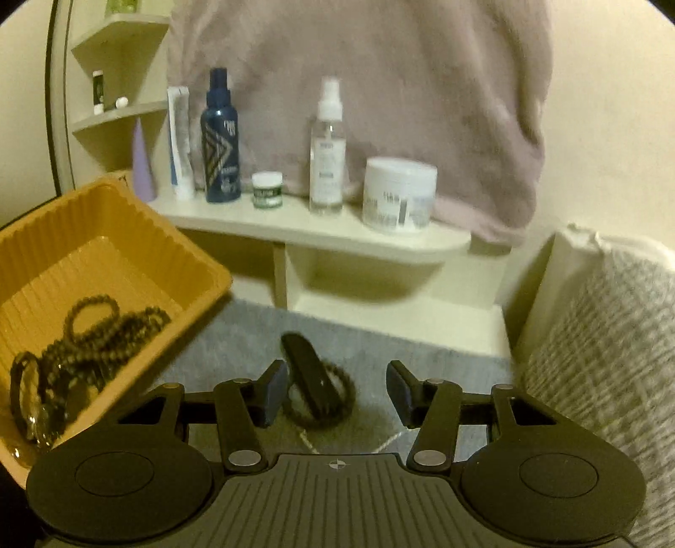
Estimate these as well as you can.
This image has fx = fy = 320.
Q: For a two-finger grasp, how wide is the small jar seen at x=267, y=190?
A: Roughly 3.0 cm.
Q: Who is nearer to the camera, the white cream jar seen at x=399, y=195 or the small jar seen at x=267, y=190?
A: The white cream jar.
